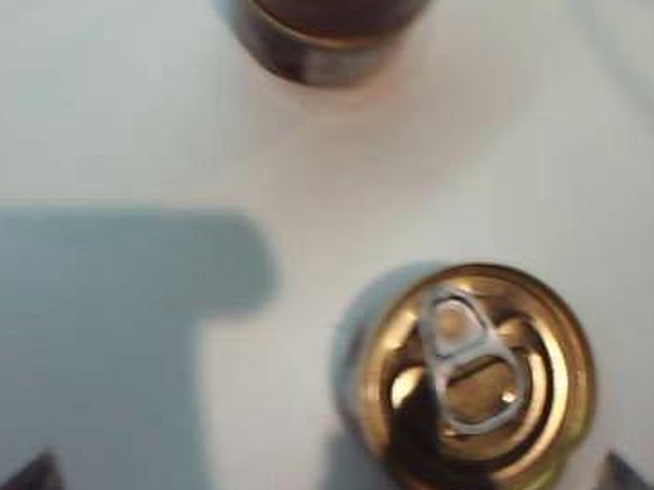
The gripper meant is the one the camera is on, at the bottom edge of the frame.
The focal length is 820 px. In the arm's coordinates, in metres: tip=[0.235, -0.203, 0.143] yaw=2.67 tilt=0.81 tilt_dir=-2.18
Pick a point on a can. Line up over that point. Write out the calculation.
Can: pixel (467, 381)
Spot straight below the gripper: (303, 440)
Gap right in the image ~ 0.033 m
Gap up in the image ~ 0.014 m
Image right, in the arm's axes = (cos(yaw), sin(yaw)) = (cos(2.67), sin(2.67)) = (-0.891, 0.454)
Image up, in the arm's axes = (-sin(yaw), cos(yaw)) = (-0.454, -0.891)
Move = gap right * image right + gap up * image up = 0.033 * (-0.891, 0.454) + 0.014 * (-0.454, -0.891) = (-0.036, 0.003) m
New position = tip + move = (0.235, -0.203) + (-0.036, 0.003) = (0.199, -0.200) m
Distance to move = sqrt((-0.036)**2 + 0.003**2) = 0.036 m
Lined up before the move (within 0.02 m)? 0.036 >= 0.02, so no
